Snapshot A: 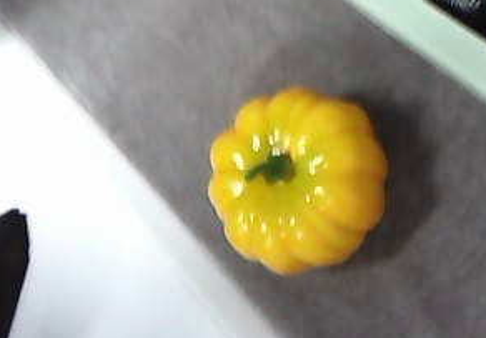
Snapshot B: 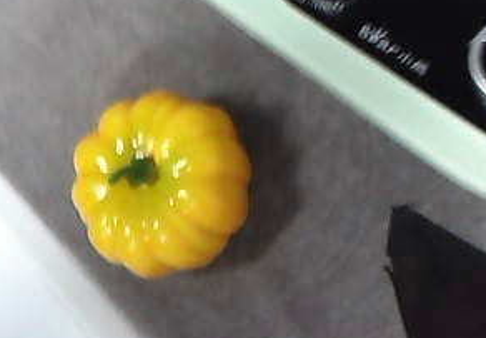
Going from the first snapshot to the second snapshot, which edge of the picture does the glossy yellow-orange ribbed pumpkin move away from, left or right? right
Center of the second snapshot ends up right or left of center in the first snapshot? right
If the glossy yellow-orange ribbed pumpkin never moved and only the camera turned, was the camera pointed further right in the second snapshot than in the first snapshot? yes
